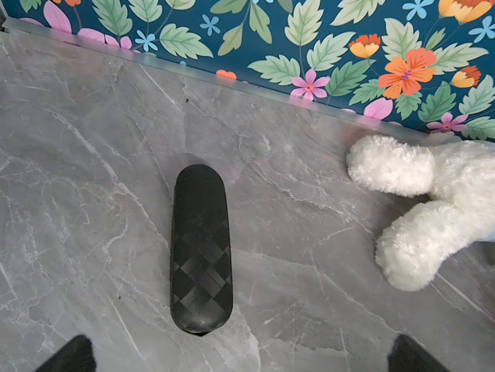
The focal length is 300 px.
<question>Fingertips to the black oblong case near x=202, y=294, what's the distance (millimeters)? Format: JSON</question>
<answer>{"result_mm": 202}</answer>
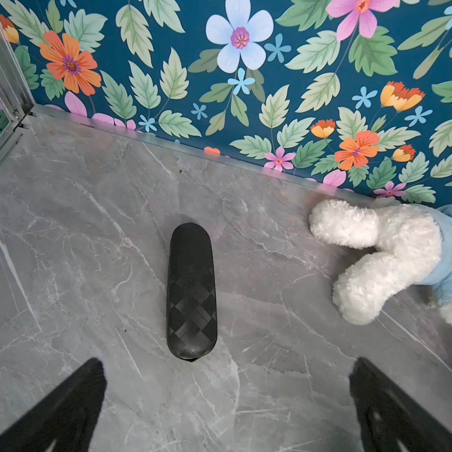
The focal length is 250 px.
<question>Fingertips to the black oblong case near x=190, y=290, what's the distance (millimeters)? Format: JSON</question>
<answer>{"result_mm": 222}</answer>
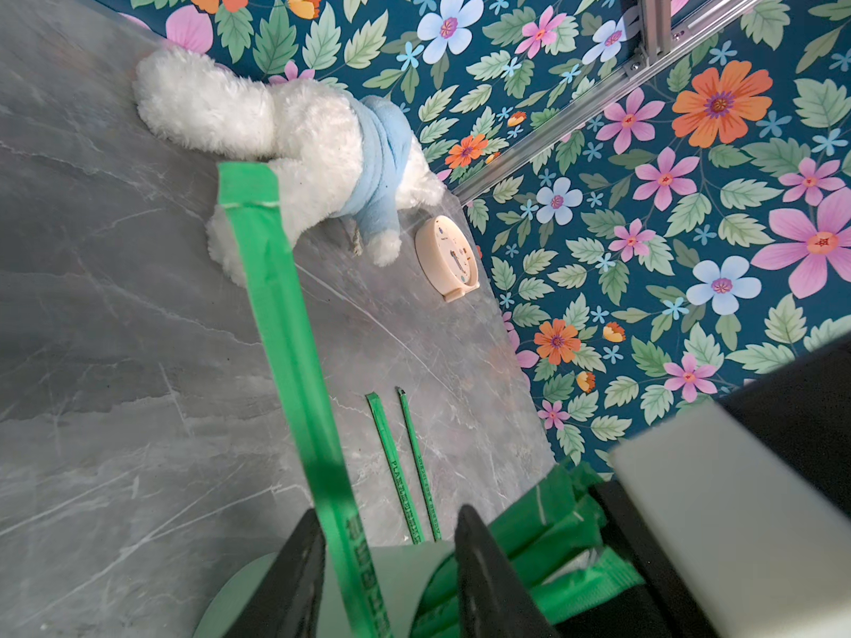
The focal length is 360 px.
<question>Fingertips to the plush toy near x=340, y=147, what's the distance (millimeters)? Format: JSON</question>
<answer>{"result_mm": 294}</answer>
